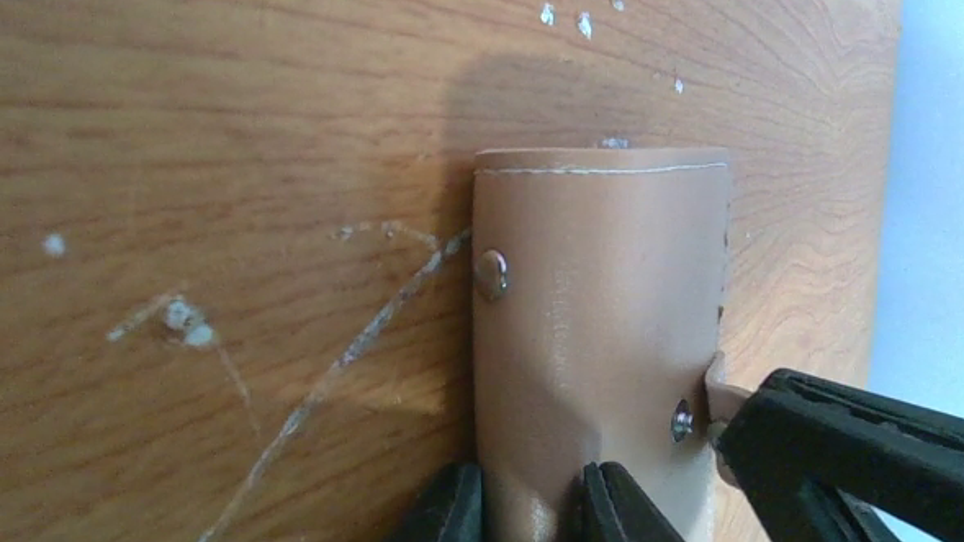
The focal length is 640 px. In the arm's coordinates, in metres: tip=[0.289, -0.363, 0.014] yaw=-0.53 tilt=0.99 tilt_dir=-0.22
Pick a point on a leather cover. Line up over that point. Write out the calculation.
Leather cover: pixel (598, 339)
Spot straight below the gripper: (527, 503)
Error right in the image ≈ 0.005 m
Error up in the image ≈ 0.026 m
Image right, in the arm's axes = (cos(yaw), sin(yaw)) = (cos(-0.53), sin(-0.53)) = (0.863, -0.506)
Image up, in the arm's axes = (-sin(yaw), cos(yaw)) = (0.506, 0.863)
Move = error right × image right + error up × image up = 0.005 × (0.863, -0.506) + 0.026 × (0.506, 0.863) = (0.017, 0.020) m
Goal = tip + move = (0.289, -0.363) + (0.017, 0.020) = (0.306, -0.343) m
Distance to move = √(0.017² + 0.020²) = 0.026 m
Lined up before the move (within 0.02 m)? 0.026 ≥ 0.02, so no
